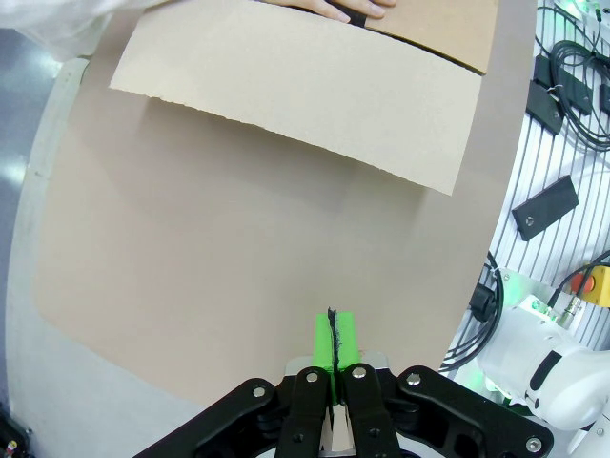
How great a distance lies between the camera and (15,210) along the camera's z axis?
136.2 cm

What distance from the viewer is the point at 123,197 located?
1.319ft

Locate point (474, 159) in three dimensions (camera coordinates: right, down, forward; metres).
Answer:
(0.208, -0.087, 0.375)

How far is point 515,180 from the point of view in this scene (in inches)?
20.23

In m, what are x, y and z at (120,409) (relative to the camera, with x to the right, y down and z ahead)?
(-0.858, 0.844, 1.325)

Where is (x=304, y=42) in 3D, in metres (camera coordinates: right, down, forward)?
(0.002, -0.167, 0.274)

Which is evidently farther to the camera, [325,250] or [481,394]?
[481,394]

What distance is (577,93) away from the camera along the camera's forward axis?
0.48 meters

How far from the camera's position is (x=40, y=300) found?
424mm

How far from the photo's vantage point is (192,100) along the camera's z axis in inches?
11.30

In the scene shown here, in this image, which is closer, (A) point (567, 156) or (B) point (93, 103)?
(B) point (93, 103)

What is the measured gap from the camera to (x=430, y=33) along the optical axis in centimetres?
27.1

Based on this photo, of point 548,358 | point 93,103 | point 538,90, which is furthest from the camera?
point 538,90

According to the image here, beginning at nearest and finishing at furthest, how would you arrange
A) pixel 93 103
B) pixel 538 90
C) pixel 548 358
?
pixel 548 358
pixel 93 103
pixel 538 90

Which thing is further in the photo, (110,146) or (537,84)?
(537,84)

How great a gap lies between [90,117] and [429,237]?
1.550ft

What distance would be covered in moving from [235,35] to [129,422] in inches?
66.57

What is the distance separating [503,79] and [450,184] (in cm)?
22.8

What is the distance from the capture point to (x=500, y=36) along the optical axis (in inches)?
14.22

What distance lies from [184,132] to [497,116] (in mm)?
390

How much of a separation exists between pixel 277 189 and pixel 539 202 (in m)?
0.45

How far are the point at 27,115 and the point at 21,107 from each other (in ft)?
0.31

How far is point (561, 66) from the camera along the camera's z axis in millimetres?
477
